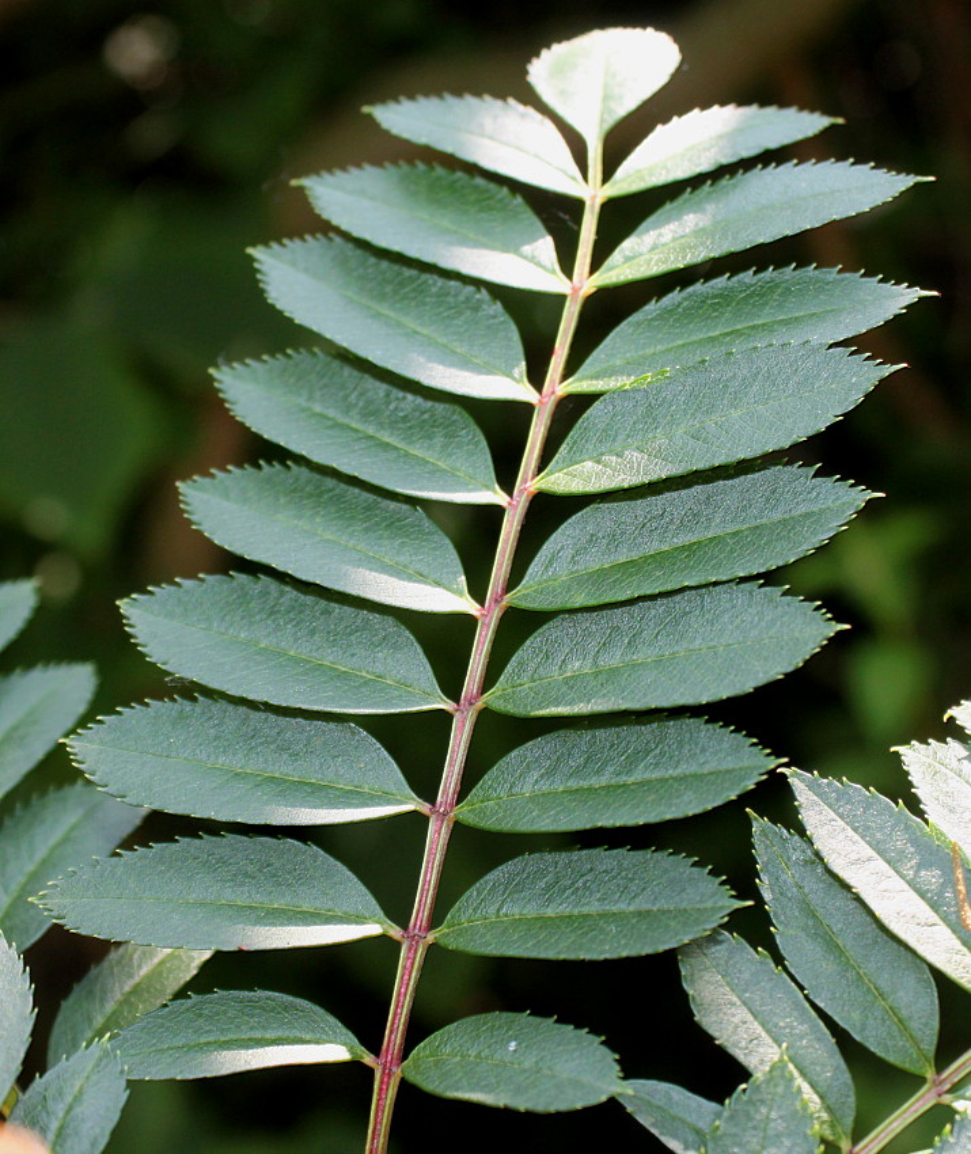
the green leaflet seen at (686, 538) overall length ... 3.7 cm
estimated depth of the green leaflet seen at (686, 538) ... 19.2 cm
